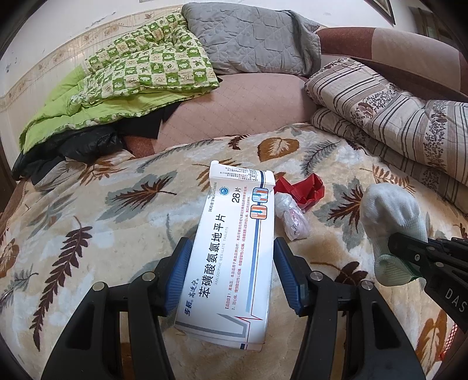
Prompt: Before I do anything, I need to know how wide the crumpled plastic wrapper is. [millimetres]
Response: 27mm.

Prompt: ok so the medicine box and the crumpled plastic wrapper, which one is further away from the camera in this shot
Response: The crumpled plastic wrapper.

Prompt: Length of the straight line joining the checked quilt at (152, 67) and the crumpled plastic wrapper at (291, 218) (millimetres)?
Response: 517mm.

Prompt: I'd like to know which is nearer the camera: the checked quilt or the leaf blanket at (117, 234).
Response: The leaf blanket.

